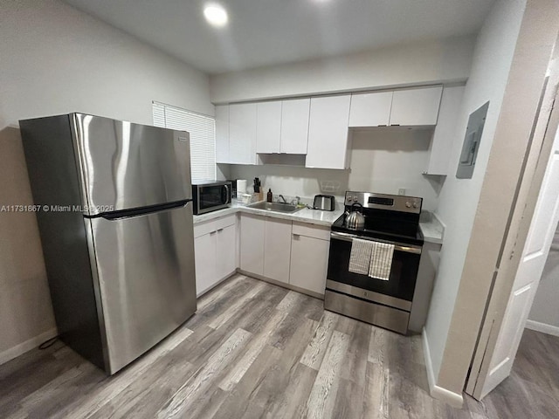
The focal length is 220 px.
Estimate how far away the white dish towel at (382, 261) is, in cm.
190.9
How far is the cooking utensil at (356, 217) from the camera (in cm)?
207.9
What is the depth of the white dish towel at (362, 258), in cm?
197.9
